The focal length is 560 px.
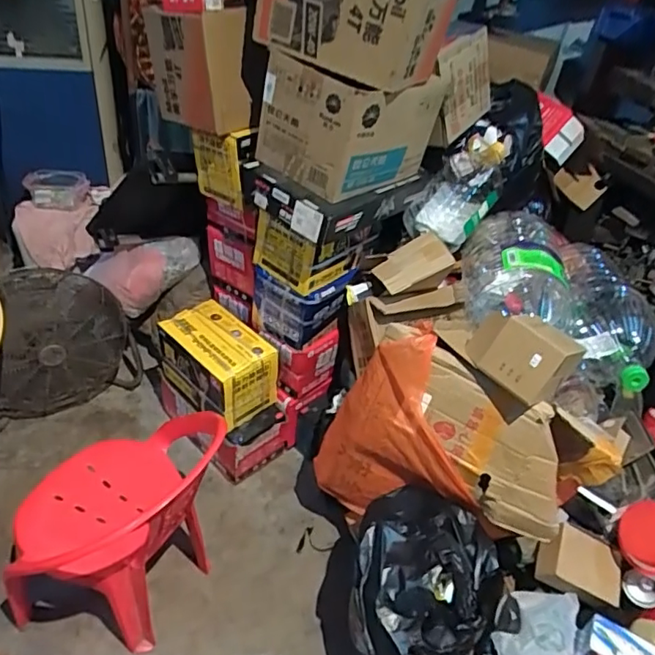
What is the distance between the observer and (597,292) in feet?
5.244

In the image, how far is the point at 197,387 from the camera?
1.650 meters

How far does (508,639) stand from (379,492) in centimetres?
42.6

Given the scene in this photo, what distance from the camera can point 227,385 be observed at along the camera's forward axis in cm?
150.4

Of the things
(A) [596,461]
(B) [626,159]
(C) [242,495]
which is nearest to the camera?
(A) [596,461]

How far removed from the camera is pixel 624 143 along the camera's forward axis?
2016 millimetres

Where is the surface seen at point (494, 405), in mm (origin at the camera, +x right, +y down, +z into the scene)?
(341, 159, 1141)

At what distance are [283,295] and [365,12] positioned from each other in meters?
0.705

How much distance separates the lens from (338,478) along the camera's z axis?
4.640 feet

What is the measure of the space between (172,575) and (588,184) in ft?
6.381

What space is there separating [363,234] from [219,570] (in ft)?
3.263

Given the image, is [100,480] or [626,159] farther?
[626,159]

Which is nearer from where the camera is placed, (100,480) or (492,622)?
(492,622)

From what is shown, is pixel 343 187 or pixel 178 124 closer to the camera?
pixel 343 187

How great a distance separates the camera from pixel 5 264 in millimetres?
1942

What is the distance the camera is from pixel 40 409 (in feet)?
6.041

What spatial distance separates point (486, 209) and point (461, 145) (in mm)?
232

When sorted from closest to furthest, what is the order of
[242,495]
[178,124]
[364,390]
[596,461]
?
[596,461] < [364,390] < [178,124] < [242,495]

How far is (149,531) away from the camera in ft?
3.855

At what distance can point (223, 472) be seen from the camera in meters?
1.697

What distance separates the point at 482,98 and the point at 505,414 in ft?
3.264

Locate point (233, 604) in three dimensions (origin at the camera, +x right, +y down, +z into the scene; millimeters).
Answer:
(-243, 716, 1441)

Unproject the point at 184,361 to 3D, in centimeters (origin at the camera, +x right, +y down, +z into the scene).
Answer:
(-42.3, 10.1, 165.7)
